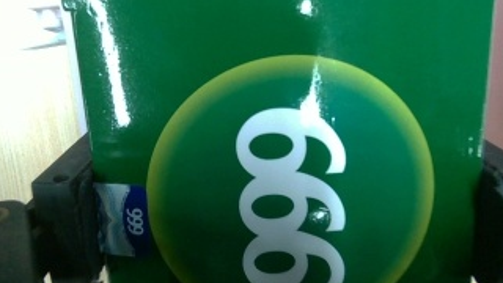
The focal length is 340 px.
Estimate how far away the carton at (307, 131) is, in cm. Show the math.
Real size: about 7.8 cm
Endpoints: (91, 140), (482, 124)
Apparent size = sqrt((482 - 91)^2 + (140 - 124)^2) = 391 px
Distance = focal length * real size / apparent size = 340 * 7.8 / 391 = 6.8 cm
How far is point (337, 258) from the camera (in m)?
0.071
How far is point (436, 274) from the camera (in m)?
0.073
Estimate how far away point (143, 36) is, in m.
0.064
